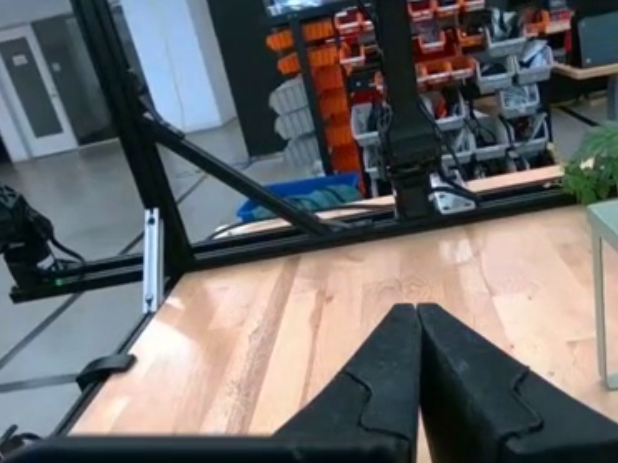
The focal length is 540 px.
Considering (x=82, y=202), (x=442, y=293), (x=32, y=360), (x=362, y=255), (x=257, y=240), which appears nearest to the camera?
(x=442, y=293)

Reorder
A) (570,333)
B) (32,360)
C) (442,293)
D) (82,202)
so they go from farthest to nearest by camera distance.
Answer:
(82,202), (32,360), (442,293), (570,333)

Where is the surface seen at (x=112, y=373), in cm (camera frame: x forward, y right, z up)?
(60.7, -21.2, -15.5)

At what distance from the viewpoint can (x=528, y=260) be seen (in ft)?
1.990

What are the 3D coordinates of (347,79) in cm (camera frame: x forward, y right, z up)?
(261.3, 19.2, 73.9)

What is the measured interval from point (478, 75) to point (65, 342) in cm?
226.5

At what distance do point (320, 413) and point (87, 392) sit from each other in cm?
58.9

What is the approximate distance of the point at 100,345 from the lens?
8.458 ft

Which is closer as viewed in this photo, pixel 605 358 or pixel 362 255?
pixel 605 358

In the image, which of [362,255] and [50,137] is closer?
[362,255]

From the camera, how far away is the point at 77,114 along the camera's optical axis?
5045mm

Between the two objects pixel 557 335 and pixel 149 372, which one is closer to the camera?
pixel 557 335

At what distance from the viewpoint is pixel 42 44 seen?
4.854 metres

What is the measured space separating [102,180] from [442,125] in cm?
320.8

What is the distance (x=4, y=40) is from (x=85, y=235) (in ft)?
8.250

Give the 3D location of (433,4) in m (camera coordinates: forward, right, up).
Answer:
(2.166, 0.514, 0.931)

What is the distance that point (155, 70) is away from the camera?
201.22 inches

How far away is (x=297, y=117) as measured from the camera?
9.442ft

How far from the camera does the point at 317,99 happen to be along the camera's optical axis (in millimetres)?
2744

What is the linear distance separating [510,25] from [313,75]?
3.242 feet

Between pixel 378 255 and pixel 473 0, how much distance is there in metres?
1.790

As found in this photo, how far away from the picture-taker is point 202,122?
520.9 cm

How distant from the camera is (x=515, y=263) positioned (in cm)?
61.0
